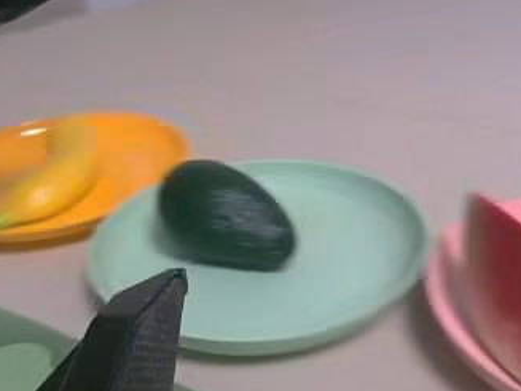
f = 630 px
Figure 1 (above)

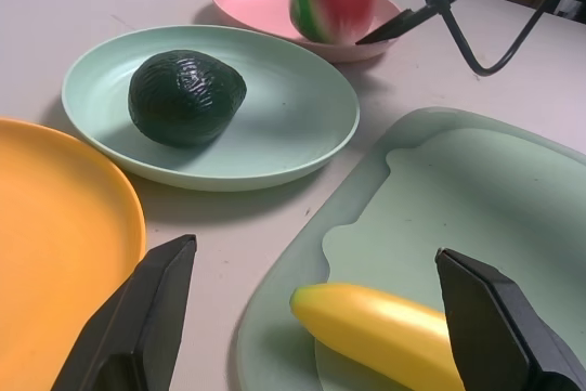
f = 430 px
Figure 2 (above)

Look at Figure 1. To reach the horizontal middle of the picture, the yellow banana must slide right.
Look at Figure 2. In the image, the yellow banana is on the right.
